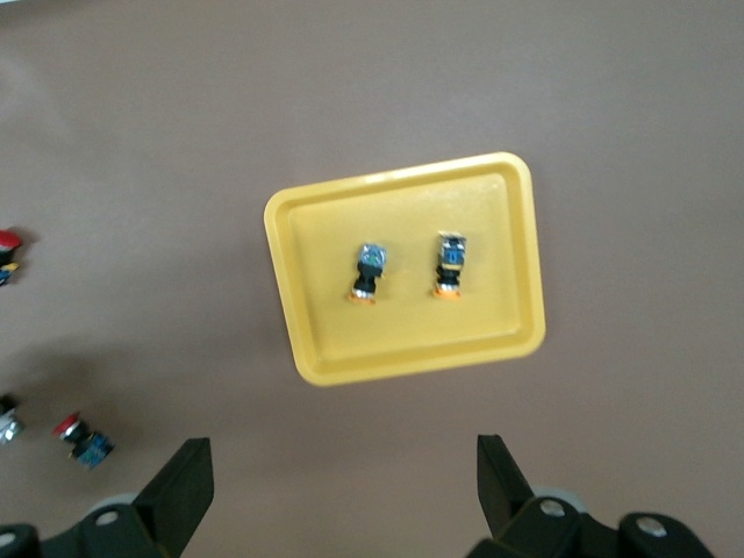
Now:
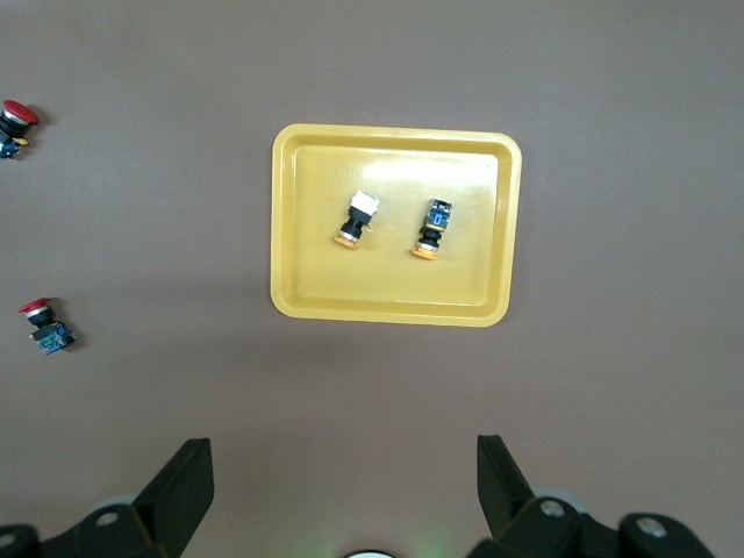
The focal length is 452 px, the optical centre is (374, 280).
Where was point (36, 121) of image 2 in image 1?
[20, 243]
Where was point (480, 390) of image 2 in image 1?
[532, 415]
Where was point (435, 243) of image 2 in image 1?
[455, 281]
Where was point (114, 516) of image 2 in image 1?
on the gripper
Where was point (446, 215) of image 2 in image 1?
[461, 251]
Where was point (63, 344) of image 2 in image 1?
[103, 455]
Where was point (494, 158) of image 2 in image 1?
[500, 177]
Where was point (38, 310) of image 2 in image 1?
[72, 428]
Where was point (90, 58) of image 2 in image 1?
[56, 167]
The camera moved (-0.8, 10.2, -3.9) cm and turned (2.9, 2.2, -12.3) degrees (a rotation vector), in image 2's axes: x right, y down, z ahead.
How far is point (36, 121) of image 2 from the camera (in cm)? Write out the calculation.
Same point in image 1: (20, 243)
Lens distortion: small
With the camera's turn undone = (20, 243) rotated by (-2.9, -2.2, 12.3) degrees = (8, 187)
Shift in y = 187 − 121 = 66 px
Pixels from centre = 187 − 280 = -93 px
Depth = (focal length × move down − pixels from centre × move ahead) ÷ shift = (452 × 10.2 − (-93) × (-3.9)) ÷ 66 = (4610.4 − 362.7) ÷ 66 = 4247.7 ÷ 66 = 64.4 cm
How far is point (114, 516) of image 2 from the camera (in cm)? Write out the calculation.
Same point in image 1: it moves with the camera, so can't triangulate
Estimated depth ≈ 10.4 cm
